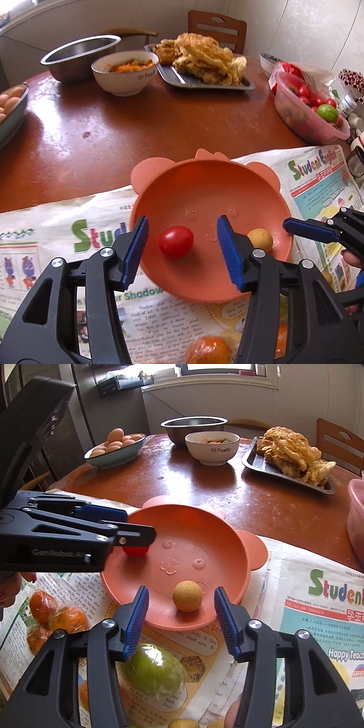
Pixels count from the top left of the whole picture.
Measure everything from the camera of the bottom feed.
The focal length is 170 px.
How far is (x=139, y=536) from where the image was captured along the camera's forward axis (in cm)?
13.0

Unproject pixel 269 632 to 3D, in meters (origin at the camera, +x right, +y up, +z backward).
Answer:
(0.042, -0.041, -0.066)

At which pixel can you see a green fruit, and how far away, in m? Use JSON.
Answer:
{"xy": [155, 668], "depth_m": 0.089}

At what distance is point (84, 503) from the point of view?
0.151 meters

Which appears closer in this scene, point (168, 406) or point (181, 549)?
point (181, 549)

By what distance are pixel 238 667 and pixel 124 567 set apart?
0.490 ft

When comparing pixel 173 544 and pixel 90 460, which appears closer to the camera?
pixel 173 544

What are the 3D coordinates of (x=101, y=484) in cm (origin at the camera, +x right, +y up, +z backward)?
(-18.0, 14.0, -34.0)

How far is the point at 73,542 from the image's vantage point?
0.235ft

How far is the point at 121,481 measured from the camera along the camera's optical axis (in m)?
0.333

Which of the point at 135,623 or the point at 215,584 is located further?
the point at 215,584

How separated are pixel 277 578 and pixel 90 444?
951mm

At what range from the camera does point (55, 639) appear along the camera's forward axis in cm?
5.6

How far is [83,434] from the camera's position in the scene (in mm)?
613

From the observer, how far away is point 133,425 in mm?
899

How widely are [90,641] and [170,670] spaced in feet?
0.194

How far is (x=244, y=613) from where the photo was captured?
8.8cm

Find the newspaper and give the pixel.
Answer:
[337, 616]

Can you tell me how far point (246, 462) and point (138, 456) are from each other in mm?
296
